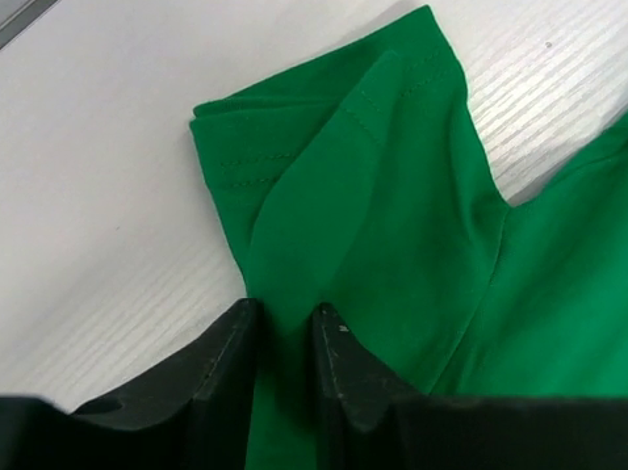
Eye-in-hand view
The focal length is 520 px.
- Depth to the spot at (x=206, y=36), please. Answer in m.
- Looks like 0.164 m.
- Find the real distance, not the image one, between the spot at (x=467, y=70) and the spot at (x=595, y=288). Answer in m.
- It's about 0.079 m.
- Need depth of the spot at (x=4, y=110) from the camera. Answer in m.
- Depth: 0.161 m.
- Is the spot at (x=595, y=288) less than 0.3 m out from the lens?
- Yep
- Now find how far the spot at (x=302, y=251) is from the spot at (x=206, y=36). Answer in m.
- That's roughly 0.076 m.
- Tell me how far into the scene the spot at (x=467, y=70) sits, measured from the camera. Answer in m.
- Roughly 0.168 m from the viewpoint.
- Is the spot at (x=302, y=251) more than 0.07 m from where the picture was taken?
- Yep
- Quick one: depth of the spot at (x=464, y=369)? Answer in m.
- Approximately 0.154 m.
